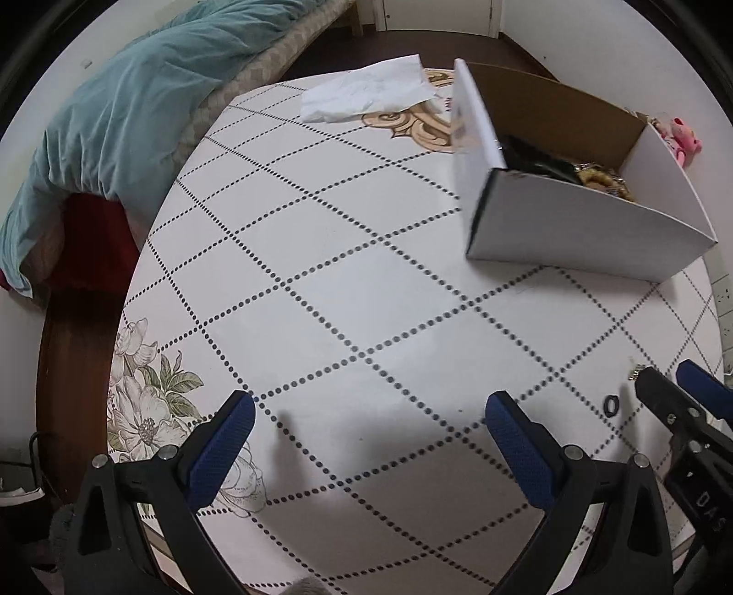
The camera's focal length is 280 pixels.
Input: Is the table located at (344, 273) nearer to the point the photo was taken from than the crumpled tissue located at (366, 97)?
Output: Yep.
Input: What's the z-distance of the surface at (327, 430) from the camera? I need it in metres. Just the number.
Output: 0.128
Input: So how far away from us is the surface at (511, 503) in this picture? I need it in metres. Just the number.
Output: 0.104
